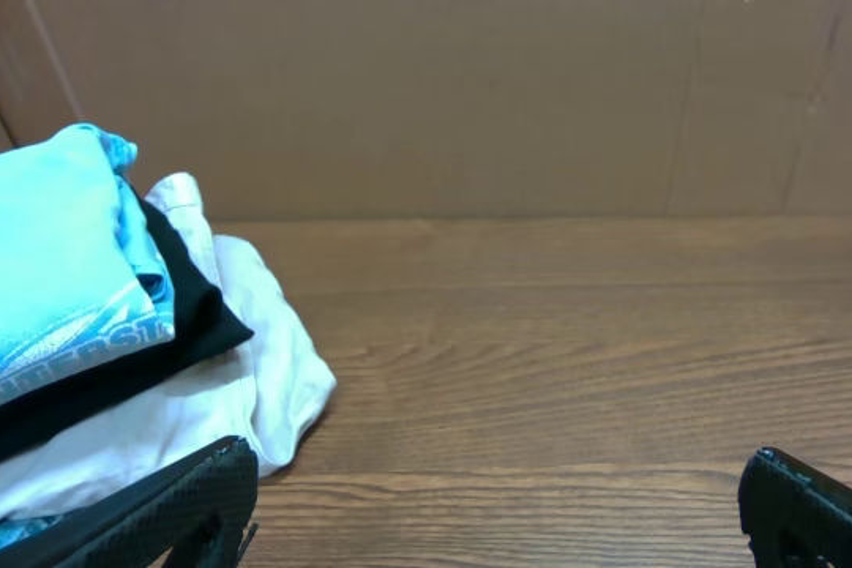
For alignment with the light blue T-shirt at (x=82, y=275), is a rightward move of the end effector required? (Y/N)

N.

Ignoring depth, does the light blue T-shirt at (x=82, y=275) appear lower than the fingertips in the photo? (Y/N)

N.

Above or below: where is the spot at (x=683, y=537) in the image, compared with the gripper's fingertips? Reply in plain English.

The spot at (x=683, y=537) appears below the gripper's fingertips in the image.

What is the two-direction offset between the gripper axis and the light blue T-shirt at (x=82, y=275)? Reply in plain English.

It's 7.5in left and 1.0in down.

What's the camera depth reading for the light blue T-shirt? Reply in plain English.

The camera is 9.0in from the light blue T-shirt.

